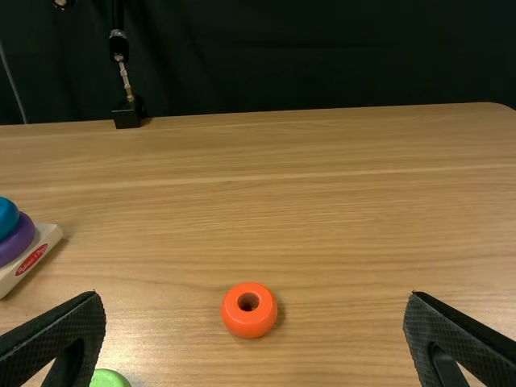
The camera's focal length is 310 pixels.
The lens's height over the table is 23 cm.
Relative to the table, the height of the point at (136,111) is 3 cm.
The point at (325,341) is 0 cm above the table.
